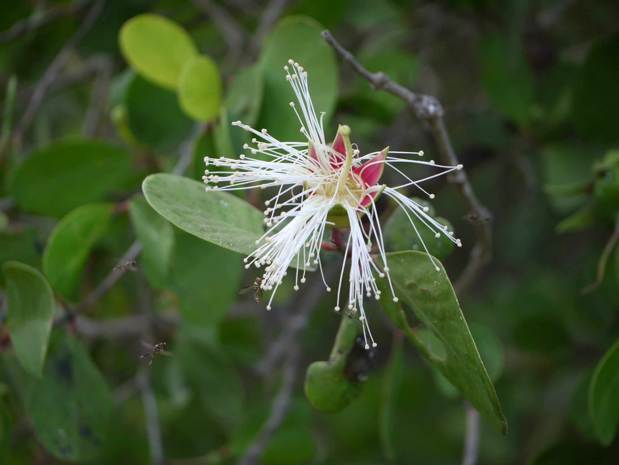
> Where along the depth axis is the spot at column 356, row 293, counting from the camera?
18.0 cm
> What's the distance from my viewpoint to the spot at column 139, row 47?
25.6 cm
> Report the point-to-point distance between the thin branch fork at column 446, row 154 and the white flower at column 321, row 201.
4.1 cm
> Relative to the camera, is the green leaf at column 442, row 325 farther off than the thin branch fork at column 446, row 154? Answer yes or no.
no
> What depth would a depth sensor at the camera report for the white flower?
18.8 cm
